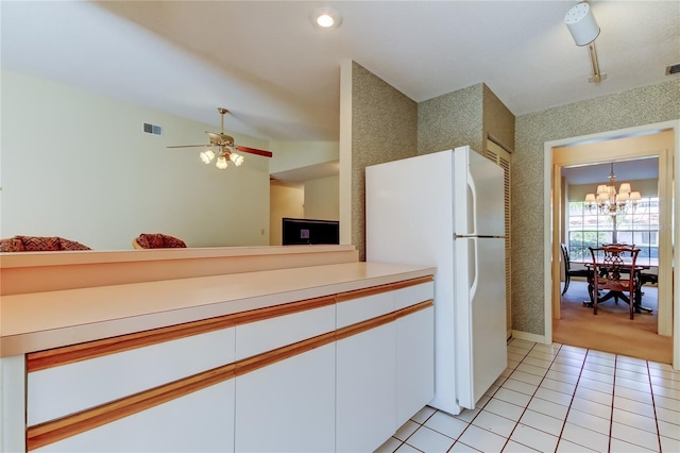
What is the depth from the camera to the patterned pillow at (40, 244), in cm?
190.2
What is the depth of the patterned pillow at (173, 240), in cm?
339.1
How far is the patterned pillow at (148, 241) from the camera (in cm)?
311.5
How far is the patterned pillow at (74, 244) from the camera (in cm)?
208.8
